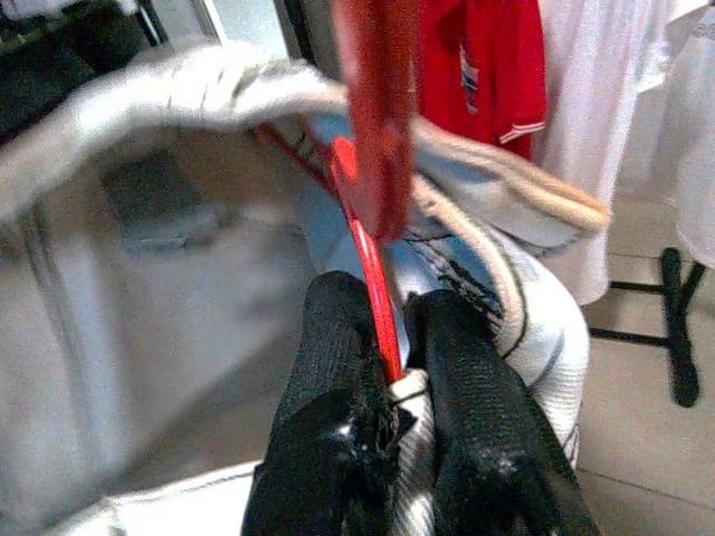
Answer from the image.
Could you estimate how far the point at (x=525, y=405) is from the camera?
0.062 m
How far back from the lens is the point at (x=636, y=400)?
0.838 m
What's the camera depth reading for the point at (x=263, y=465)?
0.060 m
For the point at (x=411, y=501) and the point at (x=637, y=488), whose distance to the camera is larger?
the point at (x=637, y=488)
